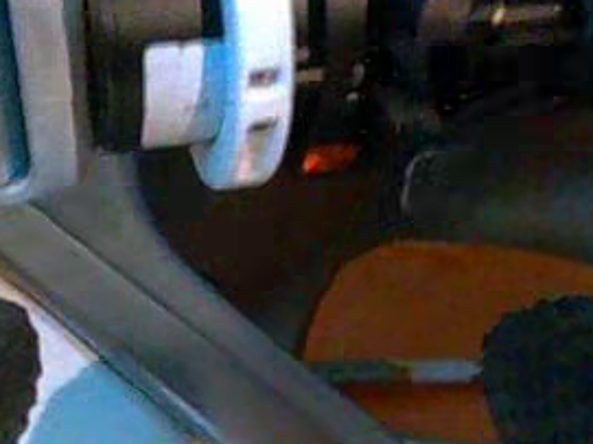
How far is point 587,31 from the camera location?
15.4cm

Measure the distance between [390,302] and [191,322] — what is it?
23.7 centimetres

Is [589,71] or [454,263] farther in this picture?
[454,263]

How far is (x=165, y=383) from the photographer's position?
0.607ft

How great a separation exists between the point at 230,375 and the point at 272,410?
0.042 feet

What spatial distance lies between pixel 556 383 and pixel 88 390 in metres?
0.120

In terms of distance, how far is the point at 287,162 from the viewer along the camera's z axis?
15.6 centimetres

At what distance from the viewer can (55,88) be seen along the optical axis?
138mm

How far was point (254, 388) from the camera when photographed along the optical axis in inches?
7.32

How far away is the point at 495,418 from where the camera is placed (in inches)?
4.10

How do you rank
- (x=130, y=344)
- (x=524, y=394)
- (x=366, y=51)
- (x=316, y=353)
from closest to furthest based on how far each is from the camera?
(x=524, y=394)
(x=366, y=51)
(x=130, y=344)
(x=316, y=353)

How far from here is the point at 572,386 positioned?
8.8 cm

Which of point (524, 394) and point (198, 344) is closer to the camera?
point (524, 394)

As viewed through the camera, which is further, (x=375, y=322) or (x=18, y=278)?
(x=375, y=322)

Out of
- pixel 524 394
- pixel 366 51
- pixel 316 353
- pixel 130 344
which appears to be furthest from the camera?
pixel 316 353

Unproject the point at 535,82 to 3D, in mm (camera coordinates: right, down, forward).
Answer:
(41, -24, 157)

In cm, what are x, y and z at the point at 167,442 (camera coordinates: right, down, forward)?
(-2.7, 4.5, 17.6)

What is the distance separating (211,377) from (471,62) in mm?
85

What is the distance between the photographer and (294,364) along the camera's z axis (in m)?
0.193

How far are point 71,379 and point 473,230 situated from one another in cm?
31.7

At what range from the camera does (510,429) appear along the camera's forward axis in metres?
0.101

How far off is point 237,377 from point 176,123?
0.066 meters

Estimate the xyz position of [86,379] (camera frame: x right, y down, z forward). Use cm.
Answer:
(-4.7, 3.5, 18.7)
